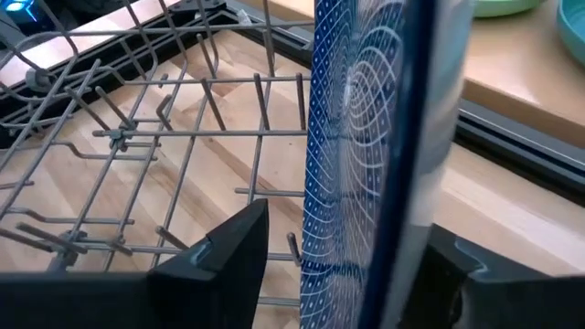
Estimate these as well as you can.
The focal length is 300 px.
Please tell me whether the rack at <137, 156> or pixel <478, 261> is farther from the camera. Answer: the rack at <137, 156>
What's the straight distance from pixel <186, 100> over to pixel <275, 263>, in cm? Answer: 21.5 centimetres
Measure pixel <135, 150> to the rack at <137, 156>, straight line. Measure in cm. Answer: 1.8 centimetres
dist pixel <163, 120> to pixel <478, 261>, in cm? Answer: 30.6 centimetres
How far into the scene is pixel <281, 164>, counting from the camera, in cm? Answer: 26.9 centimetres
What's the distance from my viewpoint to pixel <186, 100>, in cm? Answer: 33.3 centimetres
What's the z-distance of pixel <135, 150> from the camera, in cm? Answer: 29.2 centimetres
Of pixel <275, 263> and pixel <18, 169>, is the latter farther from the camera? Return a boolean. Answer: true
